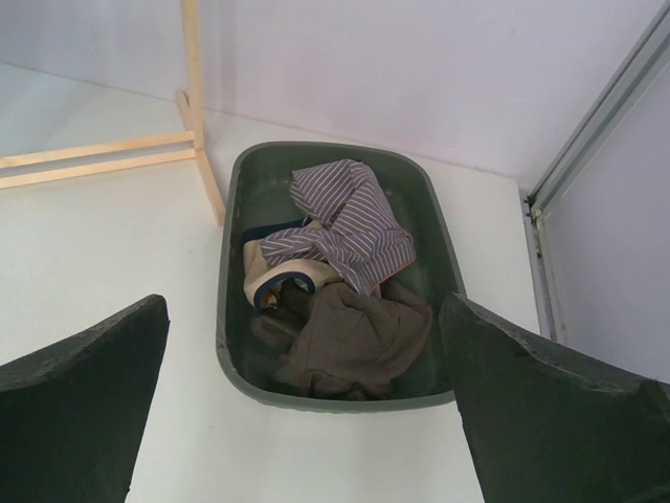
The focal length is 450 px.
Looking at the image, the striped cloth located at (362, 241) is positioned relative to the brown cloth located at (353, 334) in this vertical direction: up.
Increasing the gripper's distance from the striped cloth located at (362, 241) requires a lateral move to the left.
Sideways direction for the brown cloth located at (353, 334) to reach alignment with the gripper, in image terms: left.
